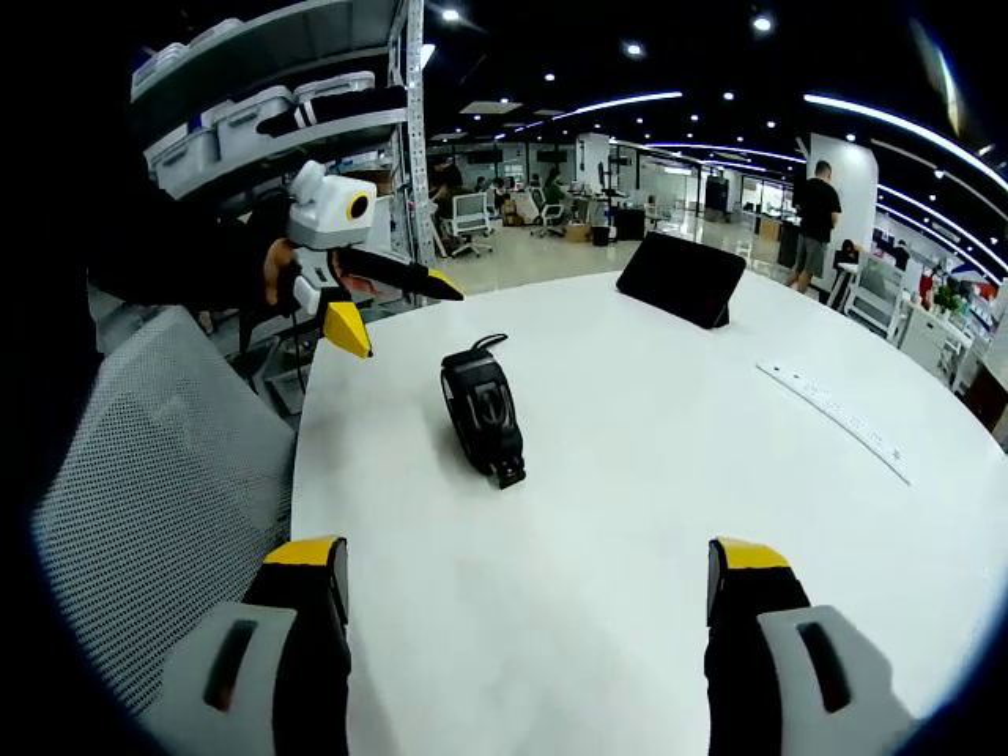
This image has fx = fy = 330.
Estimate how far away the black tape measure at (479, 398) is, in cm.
26.7
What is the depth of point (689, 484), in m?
0.25
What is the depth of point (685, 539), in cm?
20.5
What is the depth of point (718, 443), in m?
0.28
